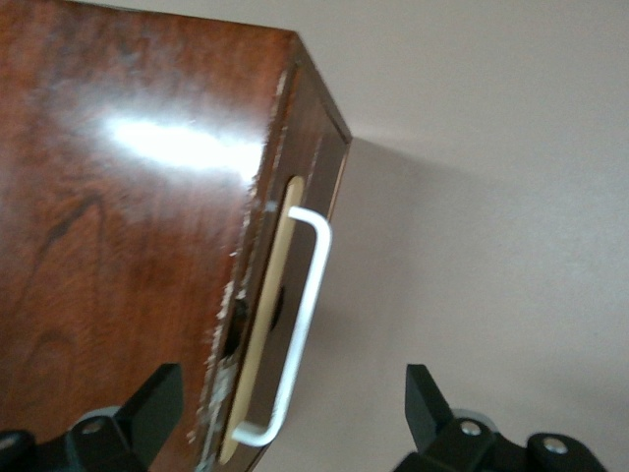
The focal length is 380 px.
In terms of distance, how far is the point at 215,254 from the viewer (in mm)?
209

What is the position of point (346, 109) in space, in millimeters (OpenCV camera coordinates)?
(31, -140, 409)

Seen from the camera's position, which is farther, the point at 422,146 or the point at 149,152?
the point at 422,146

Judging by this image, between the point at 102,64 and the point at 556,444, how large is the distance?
0.926 feet

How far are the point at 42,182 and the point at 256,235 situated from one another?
0.14m

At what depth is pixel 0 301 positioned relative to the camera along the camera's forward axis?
246 millimetres

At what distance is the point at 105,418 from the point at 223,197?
0.412 feet

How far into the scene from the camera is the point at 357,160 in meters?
0.41

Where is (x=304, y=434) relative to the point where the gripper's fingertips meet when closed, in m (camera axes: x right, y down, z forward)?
(-0.004, 0.150, 0.251)

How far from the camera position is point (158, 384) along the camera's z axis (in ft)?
0.42

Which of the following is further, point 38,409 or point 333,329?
point 333,329

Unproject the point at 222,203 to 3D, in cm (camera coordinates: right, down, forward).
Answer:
(-5.2, -2.0, 20.9)

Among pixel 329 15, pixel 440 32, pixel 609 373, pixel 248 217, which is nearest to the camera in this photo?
pixel 248 217

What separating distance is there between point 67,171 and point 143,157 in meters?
0.06

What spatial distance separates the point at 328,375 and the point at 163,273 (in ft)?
0.82

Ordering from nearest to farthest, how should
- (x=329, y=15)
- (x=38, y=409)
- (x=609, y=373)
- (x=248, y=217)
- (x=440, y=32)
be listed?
1. (x=248, y=217)
2. (x=38, y=409)
3. (x=609, y=373)
4. (x=440, y=32)
5. (x=329, y=15)

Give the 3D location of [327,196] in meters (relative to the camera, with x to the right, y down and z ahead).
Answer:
(0.010, -0.043, 0.370)

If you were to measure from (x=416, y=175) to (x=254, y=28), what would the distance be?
234mm

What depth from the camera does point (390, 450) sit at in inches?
15.46

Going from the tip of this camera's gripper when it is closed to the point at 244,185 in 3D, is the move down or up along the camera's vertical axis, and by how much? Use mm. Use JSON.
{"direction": "up", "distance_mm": 92}

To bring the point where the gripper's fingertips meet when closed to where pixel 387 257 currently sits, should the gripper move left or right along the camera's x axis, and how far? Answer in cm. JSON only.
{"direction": "right", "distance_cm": 8.3}

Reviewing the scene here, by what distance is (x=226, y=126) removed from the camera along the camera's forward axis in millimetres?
209

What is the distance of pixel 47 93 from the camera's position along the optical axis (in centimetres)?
23.9

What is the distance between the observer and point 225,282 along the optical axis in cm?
20.8

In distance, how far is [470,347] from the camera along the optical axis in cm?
37.6

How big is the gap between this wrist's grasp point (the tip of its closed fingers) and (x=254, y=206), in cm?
9.6

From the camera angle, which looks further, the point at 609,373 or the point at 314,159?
the point at 609,373
